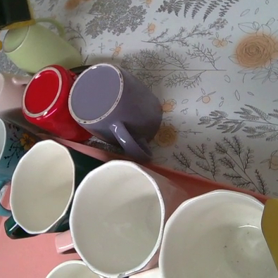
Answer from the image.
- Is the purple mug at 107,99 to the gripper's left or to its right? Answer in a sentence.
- To reach the purple mug at 107,99, the hand has to go left.
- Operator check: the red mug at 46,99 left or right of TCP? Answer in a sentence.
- Compared with the jaws, the red mug at 46,99 is off to the left.
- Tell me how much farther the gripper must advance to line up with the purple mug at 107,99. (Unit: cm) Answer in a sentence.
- The gripper's remaining advance to be level with the purple mug at 107,99 is 19.7cm.
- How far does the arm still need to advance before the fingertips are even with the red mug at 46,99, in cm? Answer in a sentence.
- The red mug at 46,99 lies ahead of the gripper tips, along the gripper axis, by 24.6cm.
